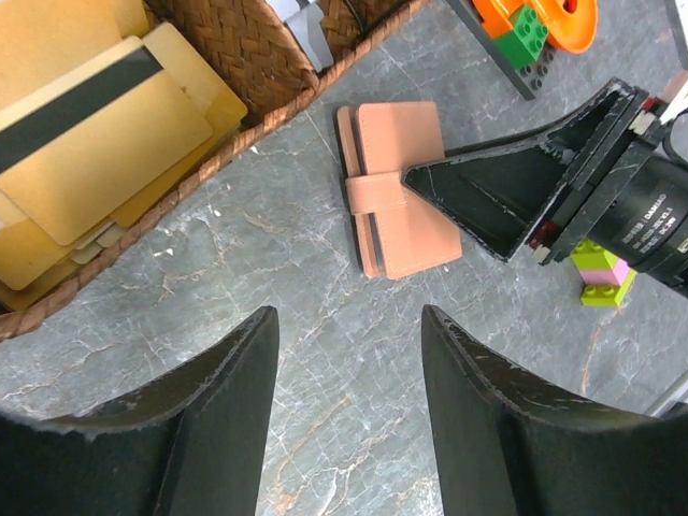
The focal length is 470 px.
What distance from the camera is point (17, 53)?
17.4 centimetres

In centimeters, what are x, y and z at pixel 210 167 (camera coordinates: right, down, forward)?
(-4.7, -3.2, 16.6)

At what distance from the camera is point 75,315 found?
8.26 inches

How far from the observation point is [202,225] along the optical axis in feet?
0.79

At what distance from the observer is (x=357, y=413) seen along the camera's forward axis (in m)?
0.29

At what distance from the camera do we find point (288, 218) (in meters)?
0.27

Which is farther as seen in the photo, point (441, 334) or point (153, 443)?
point (441, 334)

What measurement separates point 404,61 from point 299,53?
0.503ft

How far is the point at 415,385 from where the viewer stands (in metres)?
0.31

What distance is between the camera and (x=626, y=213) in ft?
0.75

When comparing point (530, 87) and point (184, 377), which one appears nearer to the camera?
point (184, 377)

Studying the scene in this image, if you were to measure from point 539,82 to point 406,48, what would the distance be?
0.427 ft

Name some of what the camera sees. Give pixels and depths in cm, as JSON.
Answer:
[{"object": "green brick", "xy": [529, 23], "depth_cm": 34.4}]

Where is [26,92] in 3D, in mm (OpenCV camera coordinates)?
(-126, -65, 185)

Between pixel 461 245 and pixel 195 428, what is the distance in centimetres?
28.8

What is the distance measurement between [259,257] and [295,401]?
0.277ft

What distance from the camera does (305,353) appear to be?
0.27 m
